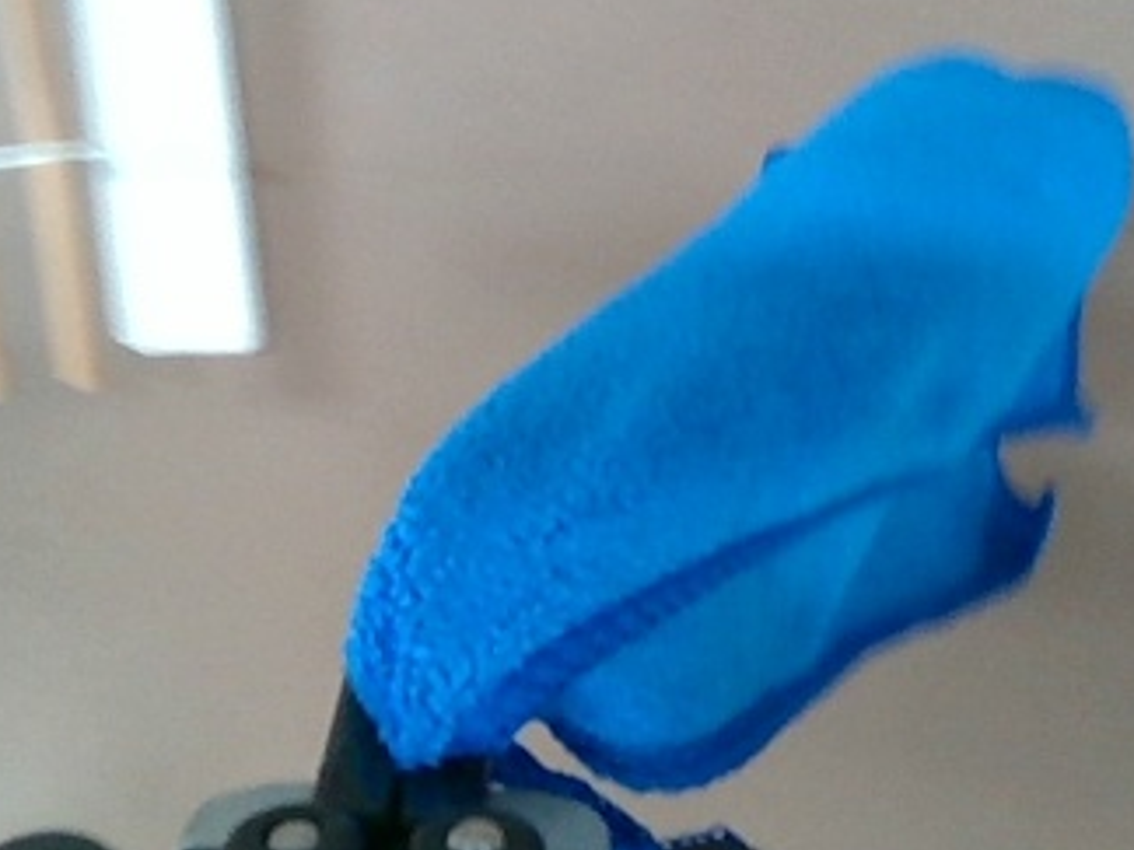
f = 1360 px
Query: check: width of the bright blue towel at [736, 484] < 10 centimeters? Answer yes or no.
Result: Yes.
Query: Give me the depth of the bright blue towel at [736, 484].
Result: 5.9 inches.
